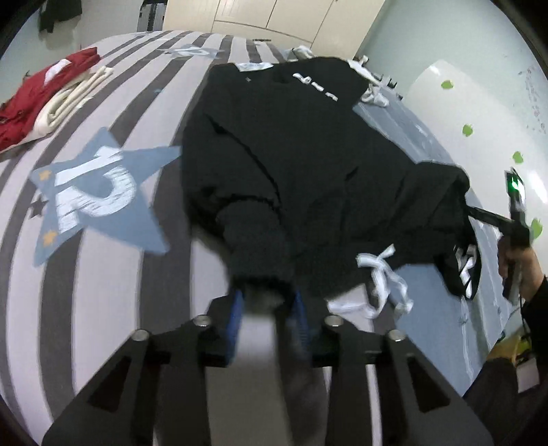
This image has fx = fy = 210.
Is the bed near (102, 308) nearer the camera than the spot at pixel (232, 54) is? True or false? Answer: True
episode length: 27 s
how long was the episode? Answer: The episode was 27 s long.
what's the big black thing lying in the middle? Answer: It's a piece of dark clothing or fabric, spread out loosely.
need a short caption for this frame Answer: A dark gripper reaches toward a black garment spread over a striped, star-patterned sheet.
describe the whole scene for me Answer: A black garment with white cord-like pieces lies across a striped sheet that has a blue star on it. Red and cream cloths sit off to the left, and part of a person's hand shows at the right edge. Dark gripper fingers reach in from the bottom of the frame.
